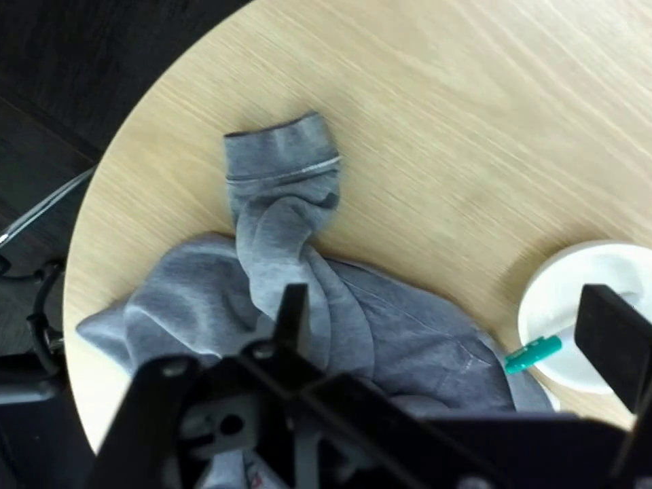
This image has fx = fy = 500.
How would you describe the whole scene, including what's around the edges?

A pale wooden tabletop with a curved edge fills most of the view, with a rumpled grey piece of clothing on it and a round white dish off to the right. Dark gripper parts cover much of the bottom, and a dark floor with some black and metallic items shows on the left.

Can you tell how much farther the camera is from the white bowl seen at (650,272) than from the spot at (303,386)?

279 millimetres.

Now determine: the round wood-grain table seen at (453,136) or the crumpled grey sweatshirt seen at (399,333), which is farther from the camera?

The crumpled grey sweatshirt.

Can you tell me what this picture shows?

A robot gripper's view looks down on a rounded wooden table holding a crumpled grey garment and a white dish with a marker in it.

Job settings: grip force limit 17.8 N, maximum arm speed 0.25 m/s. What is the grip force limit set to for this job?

The grip force limit is set to 17.8 N.

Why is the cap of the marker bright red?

The marker's cap is actually green, not red.

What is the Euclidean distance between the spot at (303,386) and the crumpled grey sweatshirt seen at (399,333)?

393 millimetres.

